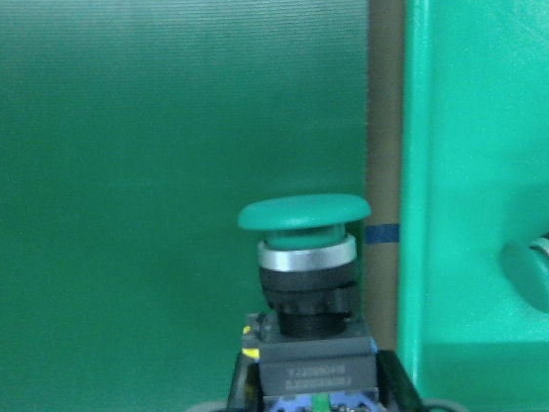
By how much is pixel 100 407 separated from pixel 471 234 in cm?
19.0

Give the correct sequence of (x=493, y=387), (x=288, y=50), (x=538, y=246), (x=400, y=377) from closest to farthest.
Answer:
(x=400, y=377) < (x=288, y=50) < (x=538, y=246) < (x=493, y=387)

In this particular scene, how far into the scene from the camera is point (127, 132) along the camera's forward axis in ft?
0.536

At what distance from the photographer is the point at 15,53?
0.522 ft

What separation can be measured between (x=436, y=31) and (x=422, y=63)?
0.031 metres

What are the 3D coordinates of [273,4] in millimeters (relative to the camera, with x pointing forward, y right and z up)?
(158, 0, 69)

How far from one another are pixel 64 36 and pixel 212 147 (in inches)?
2.44

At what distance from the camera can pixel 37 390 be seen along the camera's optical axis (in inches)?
6.90

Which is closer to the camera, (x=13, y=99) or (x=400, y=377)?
(x=400, y=377)

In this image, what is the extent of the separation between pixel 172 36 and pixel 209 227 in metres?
0.067

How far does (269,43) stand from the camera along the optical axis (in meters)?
0.160

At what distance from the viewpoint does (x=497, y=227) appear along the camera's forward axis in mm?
238

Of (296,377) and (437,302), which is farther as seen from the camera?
(437,302)

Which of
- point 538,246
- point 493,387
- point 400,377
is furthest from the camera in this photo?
point 493,387

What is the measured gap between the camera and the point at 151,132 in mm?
163

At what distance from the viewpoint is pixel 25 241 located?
6.59 inches

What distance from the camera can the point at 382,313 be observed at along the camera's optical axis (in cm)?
24.2

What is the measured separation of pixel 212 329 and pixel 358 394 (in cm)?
6.5

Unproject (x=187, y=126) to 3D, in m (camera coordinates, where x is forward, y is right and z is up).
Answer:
(0.163, -0.030, 0.028)

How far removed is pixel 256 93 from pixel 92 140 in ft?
0.196

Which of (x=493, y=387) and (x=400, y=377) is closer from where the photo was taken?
(x=400, y=377)

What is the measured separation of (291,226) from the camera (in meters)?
0.135

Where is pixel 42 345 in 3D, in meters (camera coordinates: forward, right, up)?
(0.173, -0.087, -0.052)
